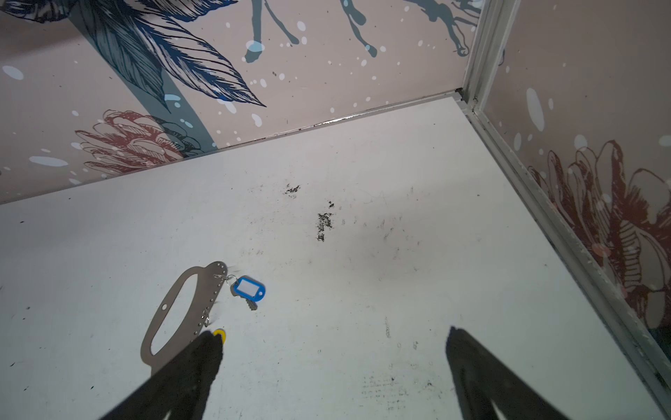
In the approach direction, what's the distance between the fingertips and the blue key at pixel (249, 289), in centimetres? 18.6 centimetres
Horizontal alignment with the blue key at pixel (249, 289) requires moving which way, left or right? Left
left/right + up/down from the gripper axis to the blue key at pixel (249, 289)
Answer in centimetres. 11.7 centimetres left; 15.8 centimetres down
